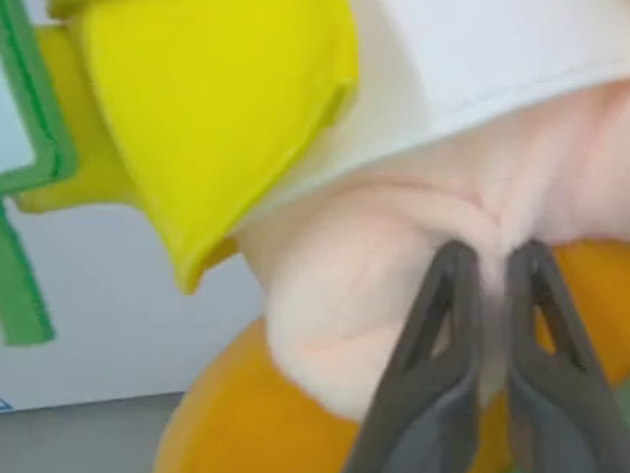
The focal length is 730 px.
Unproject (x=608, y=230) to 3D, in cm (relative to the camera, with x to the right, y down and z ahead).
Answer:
(4.2, -0.1, 10.1)

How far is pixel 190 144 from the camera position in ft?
0.346

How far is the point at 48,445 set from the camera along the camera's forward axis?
54.3cm

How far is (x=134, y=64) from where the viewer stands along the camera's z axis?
10.9 centimetres

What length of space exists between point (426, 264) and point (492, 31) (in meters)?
0.034

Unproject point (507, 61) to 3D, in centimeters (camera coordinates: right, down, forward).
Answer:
(2.5, -2.3, 9.4)

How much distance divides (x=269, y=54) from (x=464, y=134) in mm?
28

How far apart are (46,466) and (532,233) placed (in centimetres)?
49.9

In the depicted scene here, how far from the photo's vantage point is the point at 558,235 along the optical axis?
4.14 inches

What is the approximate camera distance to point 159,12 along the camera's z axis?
10.5 centimetres

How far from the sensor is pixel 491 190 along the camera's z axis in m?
0.101

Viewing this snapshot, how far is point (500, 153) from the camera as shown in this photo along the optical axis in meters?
0.100

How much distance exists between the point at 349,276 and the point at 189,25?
1.57 inches

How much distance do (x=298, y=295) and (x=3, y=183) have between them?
0.143 ft

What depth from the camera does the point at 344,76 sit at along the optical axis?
0.091 metres

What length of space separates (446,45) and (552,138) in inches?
0.80

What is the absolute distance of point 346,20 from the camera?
9.1 cm

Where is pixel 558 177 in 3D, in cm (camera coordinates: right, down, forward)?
(3.4, -0.9, 10.1)
